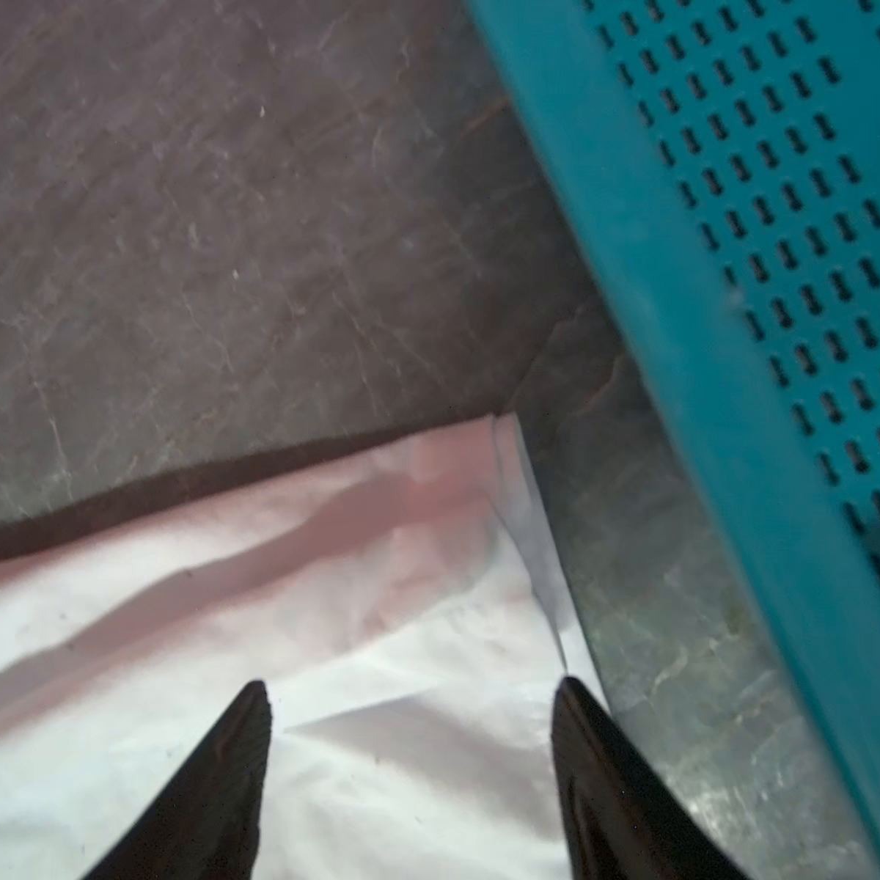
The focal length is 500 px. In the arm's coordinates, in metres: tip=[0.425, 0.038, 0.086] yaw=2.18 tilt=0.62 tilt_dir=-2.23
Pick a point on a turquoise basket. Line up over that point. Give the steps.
Turquoise basket: at (836, 175)
Going straight down, the gripper lands at: (441, 626)
Error right in the picture ≈ 0.122 m
Error up in the picture ≈ 0.127 m
Picture right, in the arm's axes = (cos(yaw), sin(yaw)) = (cos(2.18), sin(2.18)) = (-0.572, 0.820)
Picture up, in the arm's axes = (-sin(yaw), cos(yaw)) = (-0.820, -0.572)
Move = error right × picture right + error up × picture up = 0.122 × (-0.572, 0.820) + 0.127 × (-0.820, -0.572) = (-0.174, 0.027) m
Target = tip + move = (0.425, 0.038) + (-0.174, 0.027) = (0.251, 0.065) m
Length of the move = √((-0.174)² + 0.027²) = 0.176 m
Lined up before moving (within 0.02 m)? 0.176 ≥ 0.02, so no
